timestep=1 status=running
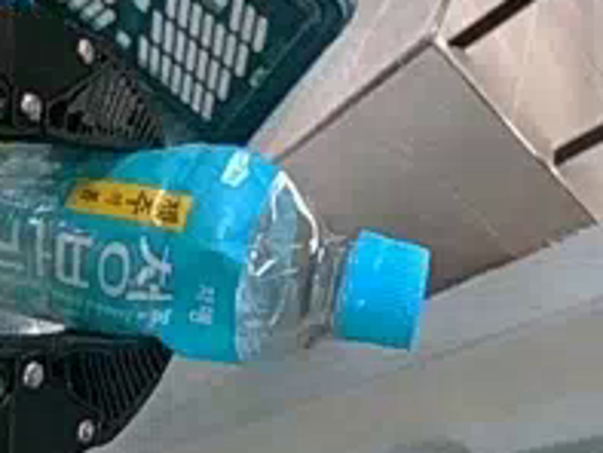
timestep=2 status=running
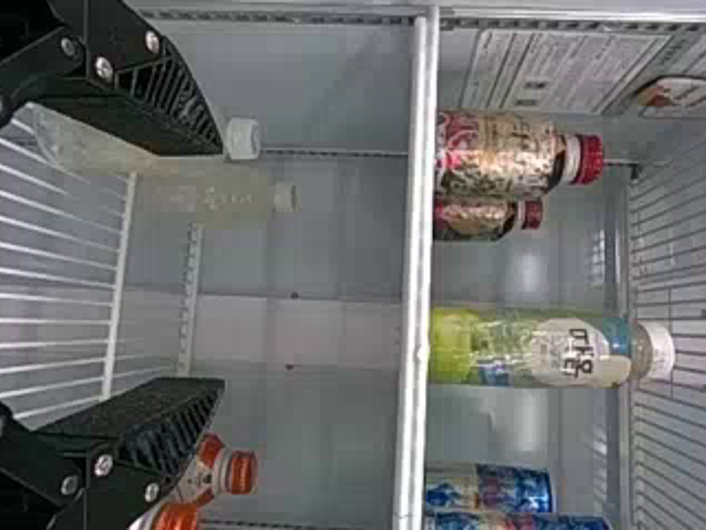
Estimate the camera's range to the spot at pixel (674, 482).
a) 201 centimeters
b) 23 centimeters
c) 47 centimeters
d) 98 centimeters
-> c) 47 centimeters
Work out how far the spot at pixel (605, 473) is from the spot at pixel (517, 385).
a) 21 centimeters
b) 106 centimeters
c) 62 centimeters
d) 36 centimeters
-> d) 36 centimeters
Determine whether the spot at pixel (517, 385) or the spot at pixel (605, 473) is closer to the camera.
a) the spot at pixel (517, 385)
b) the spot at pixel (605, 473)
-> a) the spot at pixel (517, 385)
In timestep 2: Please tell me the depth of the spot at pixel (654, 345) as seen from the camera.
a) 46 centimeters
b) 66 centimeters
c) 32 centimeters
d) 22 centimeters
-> c) 32 centimeters
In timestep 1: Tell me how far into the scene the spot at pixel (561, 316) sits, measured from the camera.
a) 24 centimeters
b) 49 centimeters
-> a) 24 centimeters
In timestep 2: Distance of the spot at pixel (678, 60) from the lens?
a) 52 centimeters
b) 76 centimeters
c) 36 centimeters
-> c) 36 centimeters
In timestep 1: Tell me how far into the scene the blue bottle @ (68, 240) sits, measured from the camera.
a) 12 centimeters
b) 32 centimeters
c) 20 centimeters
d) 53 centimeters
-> c) 20 centimeters
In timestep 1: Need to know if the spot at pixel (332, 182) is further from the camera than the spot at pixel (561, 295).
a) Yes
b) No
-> a) Yes
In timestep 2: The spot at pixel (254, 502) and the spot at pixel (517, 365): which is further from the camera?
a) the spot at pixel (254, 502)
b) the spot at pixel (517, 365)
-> a) the spot at pixel (254, 502)
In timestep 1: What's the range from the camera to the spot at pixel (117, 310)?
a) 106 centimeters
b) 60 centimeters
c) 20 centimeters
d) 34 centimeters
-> c) 20 centimeters
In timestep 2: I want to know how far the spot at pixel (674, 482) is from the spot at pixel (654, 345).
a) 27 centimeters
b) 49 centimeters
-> a) 27 centimeters
